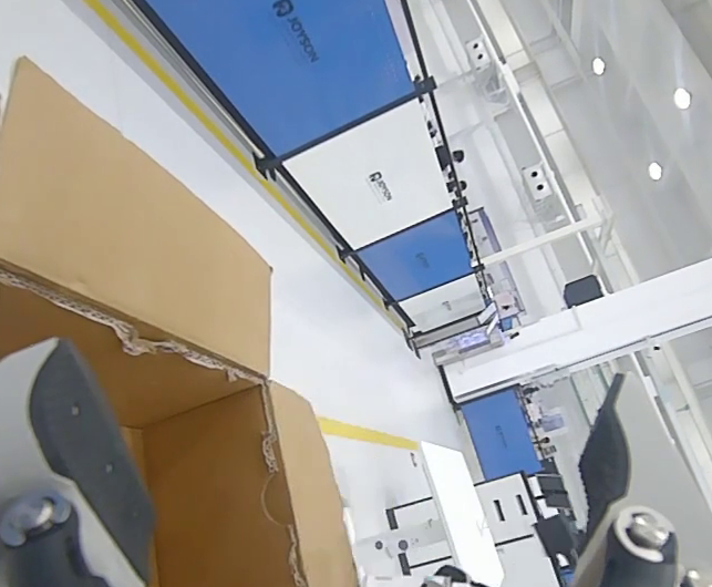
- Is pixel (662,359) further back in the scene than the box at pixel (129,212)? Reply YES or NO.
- YES.
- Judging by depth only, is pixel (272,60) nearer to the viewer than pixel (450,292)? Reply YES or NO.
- YES.
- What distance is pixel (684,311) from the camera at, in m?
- 5.08m.
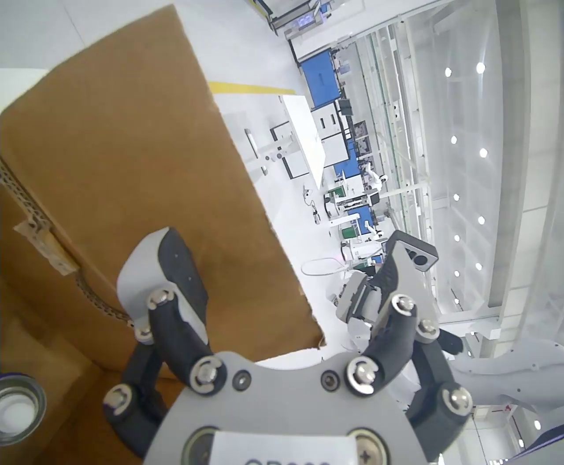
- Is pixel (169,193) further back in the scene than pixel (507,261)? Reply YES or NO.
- NO.
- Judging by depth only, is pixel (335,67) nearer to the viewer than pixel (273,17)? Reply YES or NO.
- NO.
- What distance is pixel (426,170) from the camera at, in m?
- 6.07m.
